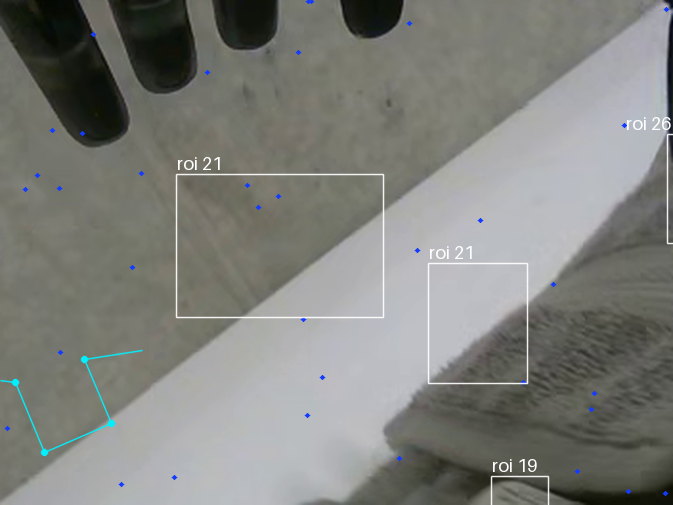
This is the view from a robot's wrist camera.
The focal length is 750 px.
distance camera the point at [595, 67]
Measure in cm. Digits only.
76.9
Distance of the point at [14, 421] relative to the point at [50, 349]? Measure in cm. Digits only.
6.1
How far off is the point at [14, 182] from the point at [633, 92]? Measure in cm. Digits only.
51.8
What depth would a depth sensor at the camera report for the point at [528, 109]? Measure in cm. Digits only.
75.7
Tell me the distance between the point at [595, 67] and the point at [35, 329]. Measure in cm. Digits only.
58.3
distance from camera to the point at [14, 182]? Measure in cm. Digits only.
59.0
